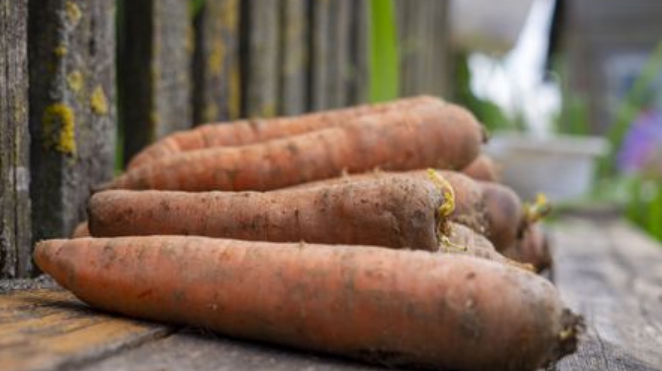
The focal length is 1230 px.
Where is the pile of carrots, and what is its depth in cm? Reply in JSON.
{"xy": [327, 240], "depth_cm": 43.0}
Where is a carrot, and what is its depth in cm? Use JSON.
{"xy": [327, 298], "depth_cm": 40.3}
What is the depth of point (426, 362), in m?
0.40
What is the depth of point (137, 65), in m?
0.54
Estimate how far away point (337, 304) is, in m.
0.40
